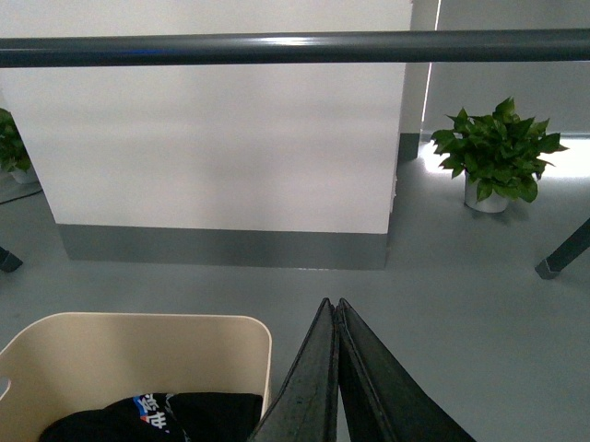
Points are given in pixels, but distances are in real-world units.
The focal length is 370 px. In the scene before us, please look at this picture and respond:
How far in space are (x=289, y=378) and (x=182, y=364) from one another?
583 mm

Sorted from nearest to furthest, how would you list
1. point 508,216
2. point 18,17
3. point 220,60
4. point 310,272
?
1. point 220,60
2. point 18,17
3. point 310,272
4. point 508,216

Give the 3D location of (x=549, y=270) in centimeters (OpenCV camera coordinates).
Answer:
(66.8, 11.8, 95.4)

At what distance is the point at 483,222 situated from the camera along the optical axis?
48.09 inches

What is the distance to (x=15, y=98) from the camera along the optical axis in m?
0.808

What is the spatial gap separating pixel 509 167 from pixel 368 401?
1.284 m

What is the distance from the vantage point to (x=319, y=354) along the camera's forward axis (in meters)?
0.076

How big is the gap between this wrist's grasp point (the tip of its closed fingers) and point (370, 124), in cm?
75.0

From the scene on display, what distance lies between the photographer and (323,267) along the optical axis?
3.305 ft

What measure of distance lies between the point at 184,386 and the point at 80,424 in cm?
15.6

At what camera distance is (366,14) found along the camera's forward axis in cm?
68.6

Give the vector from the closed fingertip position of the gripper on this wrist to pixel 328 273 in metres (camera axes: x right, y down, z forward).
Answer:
(0.082, 0.106, 0.895)

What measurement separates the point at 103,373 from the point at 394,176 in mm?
705

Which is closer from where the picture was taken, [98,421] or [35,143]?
[98,421]

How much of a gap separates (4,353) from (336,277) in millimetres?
704

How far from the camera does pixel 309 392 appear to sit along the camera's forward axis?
0.066m

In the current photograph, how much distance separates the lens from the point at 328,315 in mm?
89

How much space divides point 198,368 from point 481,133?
1.101 metres

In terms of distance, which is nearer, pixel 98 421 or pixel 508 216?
pixel 98 421

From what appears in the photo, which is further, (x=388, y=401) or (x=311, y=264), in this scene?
(x=311, y=264)

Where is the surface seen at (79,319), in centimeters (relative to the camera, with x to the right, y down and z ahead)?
(-32.3, 14.2, 54.6)

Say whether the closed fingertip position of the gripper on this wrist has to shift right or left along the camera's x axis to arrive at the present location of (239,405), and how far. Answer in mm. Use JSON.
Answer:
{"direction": "left", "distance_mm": 96}

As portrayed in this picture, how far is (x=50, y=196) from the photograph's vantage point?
937 mm

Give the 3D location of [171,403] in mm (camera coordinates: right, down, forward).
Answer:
(-201, 292, 595)

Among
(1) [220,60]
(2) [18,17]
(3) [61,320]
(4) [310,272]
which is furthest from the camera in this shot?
(4) [310,272]

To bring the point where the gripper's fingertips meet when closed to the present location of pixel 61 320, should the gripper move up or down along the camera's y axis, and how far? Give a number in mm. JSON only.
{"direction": "down", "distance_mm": 120}

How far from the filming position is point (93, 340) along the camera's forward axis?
0.566 meters
